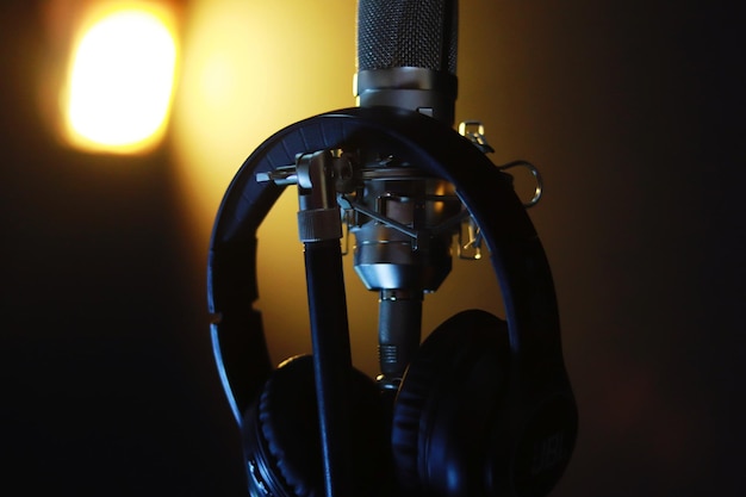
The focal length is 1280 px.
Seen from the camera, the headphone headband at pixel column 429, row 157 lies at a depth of 59.6 cm.
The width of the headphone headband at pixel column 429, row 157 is 15.5 cm.
